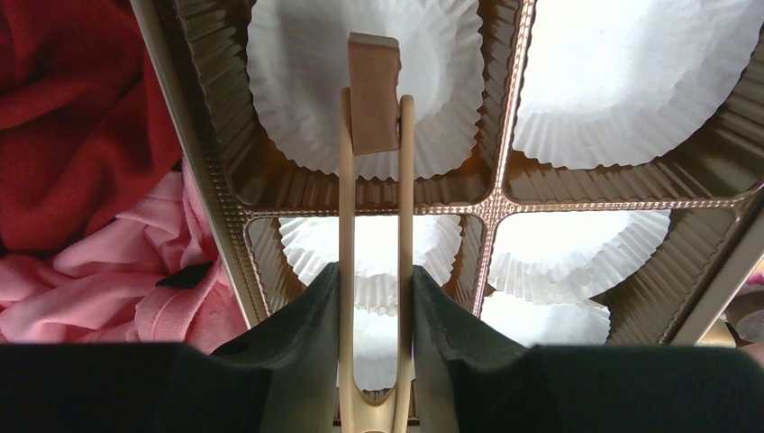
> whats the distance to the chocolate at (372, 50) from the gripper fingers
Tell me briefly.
7.8 cm from the fingertips.
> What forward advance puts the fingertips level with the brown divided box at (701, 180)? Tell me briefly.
2.4 cm forward.
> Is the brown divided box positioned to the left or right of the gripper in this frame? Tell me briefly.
Confirmed: right.
